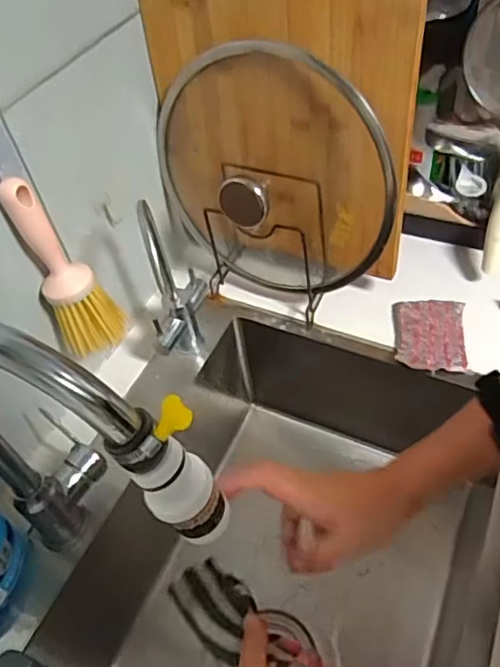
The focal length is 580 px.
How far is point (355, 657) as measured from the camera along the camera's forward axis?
87.6 cm

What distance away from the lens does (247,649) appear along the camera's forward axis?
1.440 feet

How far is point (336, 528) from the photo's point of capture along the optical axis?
442 millimetres

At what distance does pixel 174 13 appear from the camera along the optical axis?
1.945 feet

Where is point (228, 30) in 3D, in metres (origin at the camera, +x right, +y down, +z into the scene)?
(-0.021, -0.328, 0.588)

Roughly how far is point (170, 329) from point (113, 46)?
329mm

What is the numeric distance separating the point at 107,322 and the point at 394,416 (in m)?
0.43

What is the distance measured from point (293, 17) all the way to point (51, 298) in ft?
1.22

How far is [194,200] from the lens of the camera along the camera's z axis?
0.74 m

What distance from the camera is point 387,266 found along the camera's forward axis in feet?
2.42

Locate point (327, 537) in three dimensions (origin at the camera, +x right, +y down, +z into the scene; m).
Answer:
(0.059, 0.145, 0.444)

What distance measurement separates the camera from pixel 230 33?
0.59 metres

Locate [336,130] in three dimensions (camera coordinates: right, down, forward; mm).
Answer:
(95, -225, 604)

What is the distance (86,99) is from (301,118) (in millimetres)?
260

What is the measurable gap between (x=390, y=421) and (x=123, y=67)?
1.909 feet

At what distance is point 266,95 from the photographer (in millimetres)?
614

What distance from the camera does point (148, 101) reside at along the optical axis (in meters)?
0.68

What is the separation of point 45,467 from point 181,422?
27.1 cm
